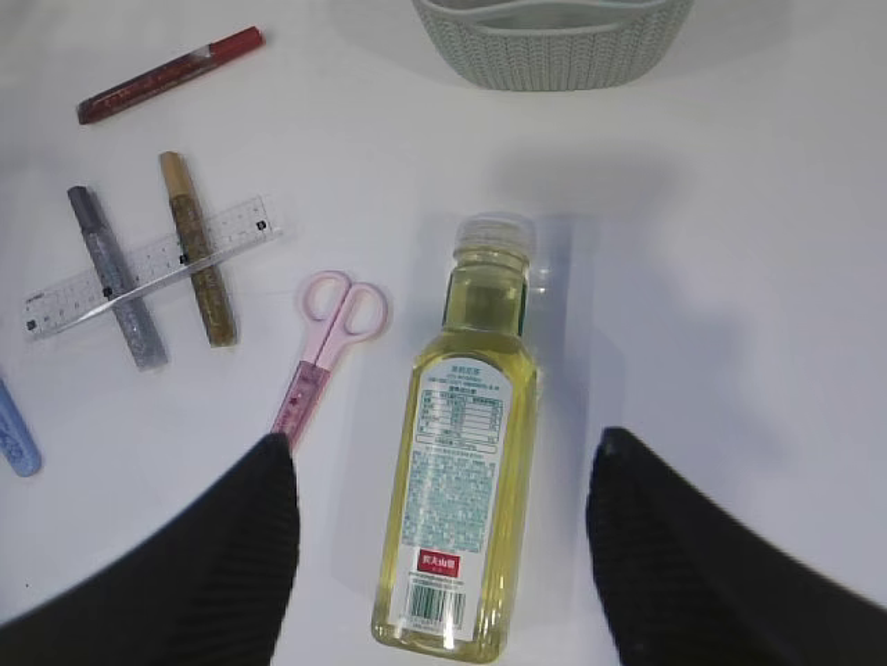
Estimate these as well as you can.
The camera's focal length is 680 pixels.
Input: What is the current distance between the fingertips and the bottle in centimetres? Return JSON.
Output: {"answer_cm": 18}
